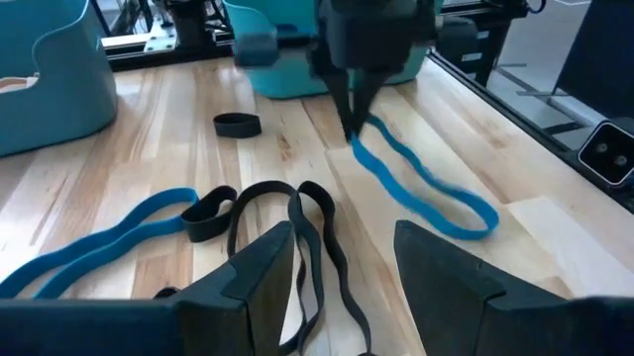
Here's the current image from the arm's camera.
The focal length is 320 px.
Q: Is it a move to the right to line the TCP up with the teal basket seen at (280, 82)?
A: Nope.
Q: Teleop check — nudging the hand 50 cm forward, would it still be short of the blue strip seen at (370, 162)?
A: Nope.
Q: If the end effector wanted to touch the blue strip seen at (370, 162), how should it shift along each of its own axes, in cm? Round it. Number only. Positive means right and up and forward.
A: (4, -4, 21)
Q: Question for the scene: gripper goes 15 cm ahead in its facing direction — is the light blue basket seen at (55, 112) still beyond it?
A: Yep.
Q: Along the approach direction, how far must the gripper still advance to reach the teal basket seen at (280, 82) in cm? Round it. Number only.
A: 33
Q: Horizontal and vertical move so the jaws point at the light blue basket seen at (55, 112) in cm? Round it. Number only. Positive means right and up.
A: (-30, 1)
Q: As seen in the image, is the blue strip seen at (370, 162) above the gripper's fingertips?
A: Yep.
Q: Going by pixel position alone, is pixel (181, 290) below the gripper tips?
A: Yep.
